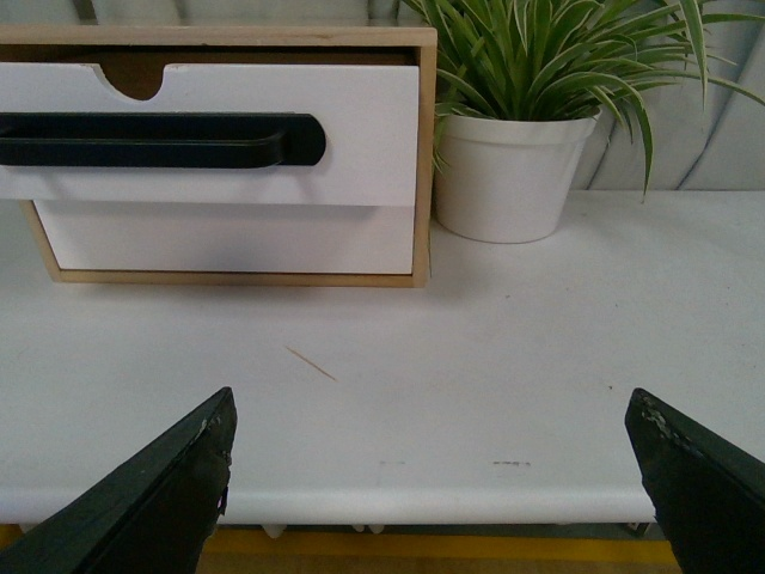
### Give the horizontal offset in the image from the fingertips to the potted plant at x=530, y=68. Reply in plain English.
The left/right displacement of the potted plant at x=530, y=68 relative to the tool tip is 12.4 centimeters right.

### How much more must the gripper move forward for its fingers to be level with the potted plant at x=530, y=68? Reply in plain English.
Ignoring sideways offset, the potted plant at x=530, y=68 is ahead of the fingertips along the gripper's pointing direction by 39.8 centimeters.

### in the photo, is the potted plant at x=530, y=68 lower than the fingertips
No.

